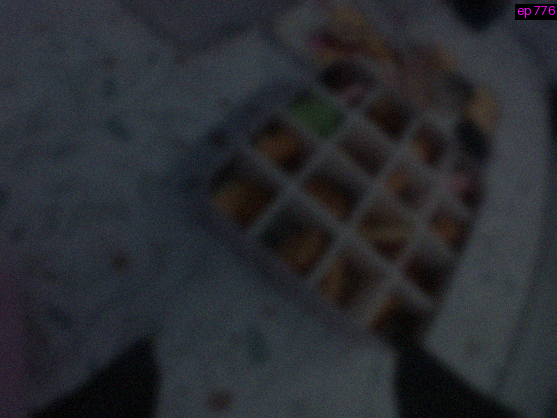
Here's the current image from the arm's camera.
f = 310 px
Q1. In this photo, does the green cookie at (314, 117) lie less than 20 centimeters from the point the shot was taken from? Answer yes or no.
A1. No

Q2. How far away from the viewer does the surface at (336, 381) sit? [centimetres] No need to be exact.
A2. The surface at (336, 381) sits about 21 centimeters away.

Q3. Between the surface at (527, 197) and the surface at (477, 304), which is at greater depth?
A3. Looks like the surface at (527, 197).

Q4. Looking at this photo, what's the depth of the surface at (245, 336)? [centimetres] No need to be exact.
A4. The camera is 21 centimeters from the surface at (245, 336).

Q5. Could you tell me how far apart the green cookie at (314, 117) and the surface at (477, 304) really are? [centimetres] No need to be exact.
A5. roughly 25 centimeters

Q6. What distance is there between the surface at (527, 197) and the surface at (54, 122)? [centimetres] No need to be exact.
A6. Looks like 57 centimeters.

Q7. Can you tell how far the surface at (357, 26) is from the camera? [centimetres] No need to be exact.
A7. Somewhere near 32 centimeters.

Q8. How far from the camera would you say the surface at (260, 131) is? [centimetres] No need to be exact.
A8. 21 centimeters or so.

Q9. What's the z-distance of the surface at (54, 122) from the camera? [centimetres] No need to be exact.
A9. Maybe 22 centimeters.

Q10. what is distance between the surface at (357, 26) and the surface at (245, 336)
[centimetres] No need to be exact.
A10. Around 36 centimeters.

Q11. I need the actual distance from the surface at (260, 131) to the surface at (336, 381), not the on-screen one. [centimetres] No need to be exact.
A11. ~20 centimeters

